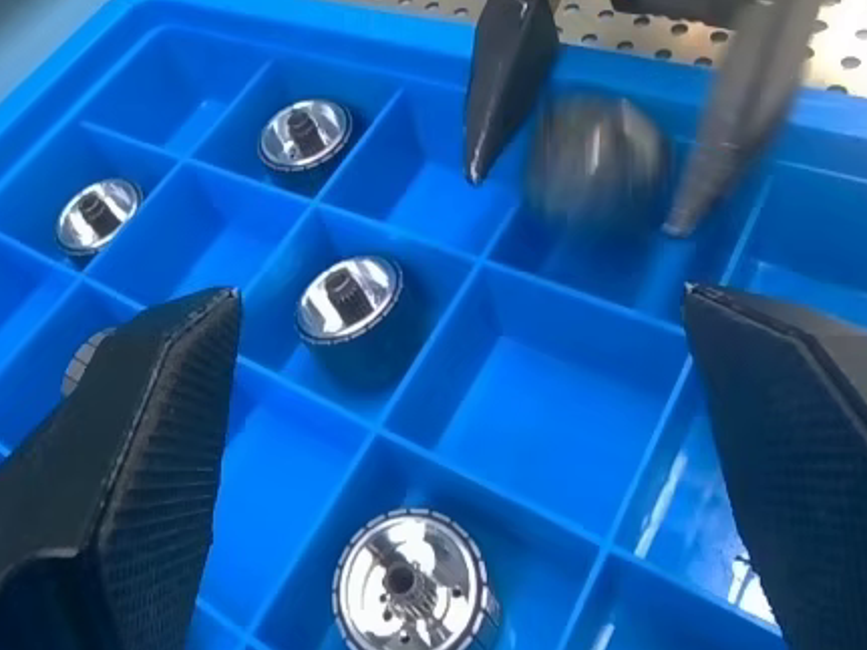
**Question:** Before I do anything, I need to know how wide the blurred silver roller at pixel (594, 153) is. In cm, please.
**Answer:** 3.6 centimeters

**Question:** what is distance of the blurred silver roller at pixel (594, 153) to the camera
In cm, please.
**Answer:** 19.9 centimeters

